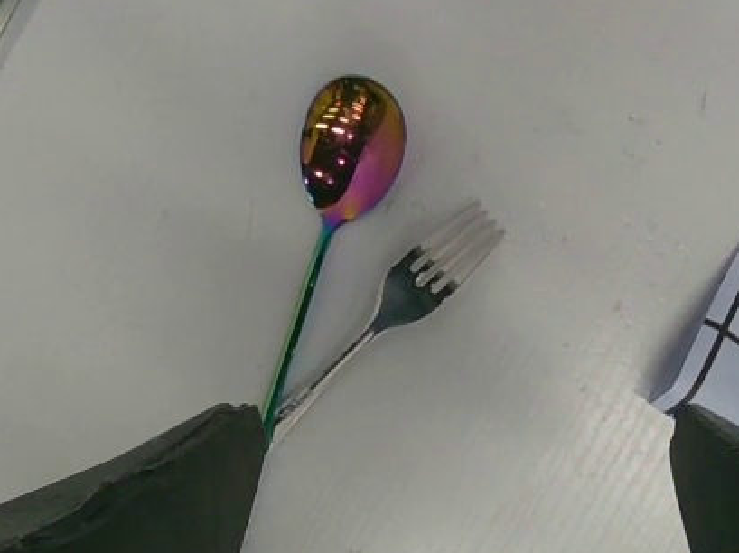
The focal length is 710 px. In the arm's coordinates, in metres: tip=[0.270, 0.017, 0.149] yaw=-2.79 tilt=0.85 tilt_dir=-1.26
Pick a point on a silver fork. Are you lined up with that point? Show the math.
Silver fork: at (427, 277)
Spot straight below the gripper: (453, 369)
Offset right in the image ≈ -0.010 m
Offset up in the image ≈ 0.036 m
Image right, in the arm's axes = (cos(yaw), sin(yaw)) = (cos(-2.79), sin(-2.79)) = (-0.939, -0.344)
Image up, in the arm's axes = (-sin(yaw), cos(yaw)) = (0.344, -0.939)
Move = offset right · image right + offset up · image up = -0.010 · (-0.939, -0.344) + 0.036 · (0.344, -0.939) = (0.022, -0.030) m
Target = tip + move = (0.270, 0.017) + (0.022, -0.030) = (0.292, -0.013) m
Distance to move = √(0.022² + (-0.030)²) = 0.037 m
Lined up (within 0.02 m)? 0.037 ≥ 0.02, so no
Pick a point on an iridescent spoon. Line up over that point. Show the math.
Iridescent spoon: at (355, 123)
Spot straight below the gripper: (453, 369)
Offset right in the image ≈ -0.035 m
Offset up in the image ≈ 0.090 m
Image right, in the arm's axes = (cos(yaw), sin(yaw)) = (cos(-2.79), sin(-2.79)) = (-0.939, -0.344)
Image up, in the arm's axes = (-sin(yaw), cos(yaw)) = (0.344, -0.939)
Move = offset right · image right + offset up · image up = -0.035 · (-0.939, -0.344) + 0.090 · (0.344, -0.939) = (0.064, -0.072) m
Target = tip + move = (0.270, 0.017) + (0.064, -0.072) = (0.334, -0.055) m
Distance to move = √(0.064² + (-0.072)²) = 0.096 m
Already lined up (within 0.02 m)? 0.096 ≥ 0.02, so no
